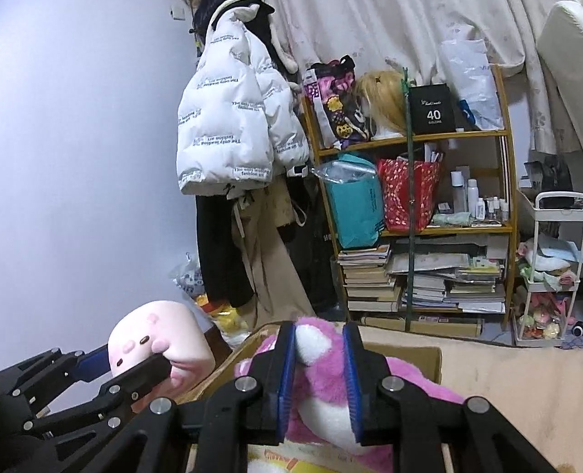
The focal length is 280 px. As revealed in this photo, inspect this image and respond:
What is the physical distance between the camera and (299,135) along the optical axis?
905 millimetres

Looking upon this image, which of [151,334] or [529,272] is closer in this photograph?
[151,334]

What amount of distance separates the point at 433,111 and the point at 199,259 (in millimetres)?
988

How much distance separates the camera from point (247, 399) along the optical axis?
70 millimetres

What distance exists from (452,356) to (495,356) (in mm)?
73

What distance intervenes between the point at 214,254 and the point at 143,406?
34.70 inches

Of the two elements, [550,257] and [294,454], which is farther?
[550,257]

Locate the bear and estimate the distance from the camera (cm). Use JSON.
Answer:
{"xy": [329, 379], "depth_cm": 10.4}

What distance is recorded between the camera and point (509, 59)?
624 millimetres

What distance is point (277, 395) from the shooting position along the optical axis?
74 mm

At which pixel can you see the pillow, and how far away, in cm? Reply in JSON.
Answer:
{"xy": [156, 334], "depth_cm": 15.6}

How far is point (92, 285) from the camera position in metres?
0.862

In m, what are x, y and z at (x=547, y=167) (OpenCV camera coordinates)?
(0.694, -0.214, 0.520)

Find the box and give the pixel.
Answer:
[416, 359]

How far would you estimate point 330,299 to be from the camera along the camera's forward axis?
1167 millimetres

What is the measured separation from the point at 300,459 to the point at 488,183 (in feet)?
3.640

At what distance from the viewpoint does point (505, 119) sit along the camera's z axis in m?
0.620

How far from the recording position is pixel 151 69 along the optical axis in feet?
3.343

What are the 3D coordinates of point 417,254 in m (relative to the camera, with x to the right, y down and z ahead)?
(0.465, 0.062, 0.969)
